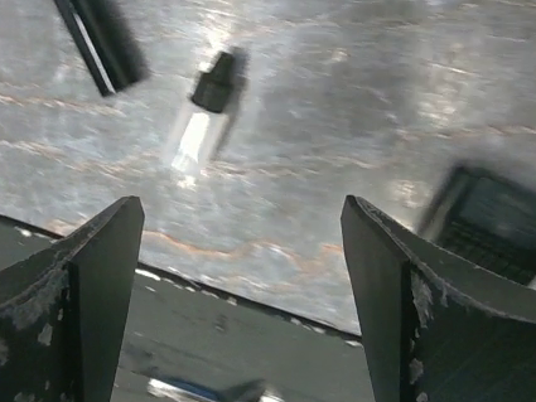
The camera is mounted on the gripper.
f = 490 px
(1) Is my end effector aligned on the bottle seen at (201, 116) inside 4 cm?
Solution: Yes
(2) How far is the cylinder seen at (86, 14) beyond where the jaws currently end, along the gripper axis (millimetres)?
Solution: 91
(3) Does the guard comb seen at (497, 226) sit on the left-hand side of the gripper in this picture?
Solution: No
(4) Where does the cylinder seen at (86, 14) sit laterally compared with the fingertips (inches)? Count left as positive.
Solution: 2.5
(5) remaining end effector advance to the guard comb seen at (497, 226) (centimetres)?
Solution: 1.9
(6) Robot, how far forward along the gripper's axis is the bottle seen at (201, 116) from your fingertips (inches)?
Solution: 2.3
